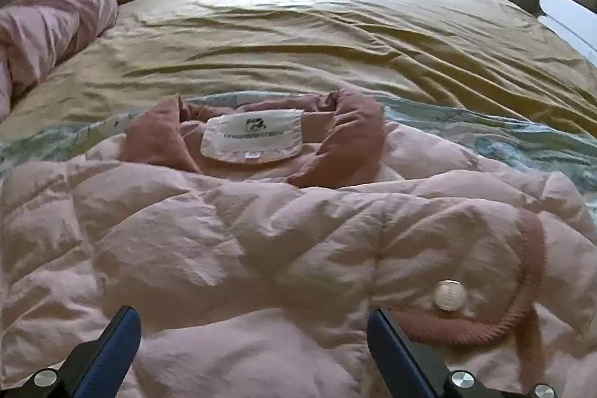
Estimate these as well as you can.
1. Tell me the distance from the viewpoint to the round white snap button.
about 110 mm
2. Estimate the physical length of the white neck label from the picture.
about 89 mm
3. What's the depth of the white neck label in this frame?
about 282 mm
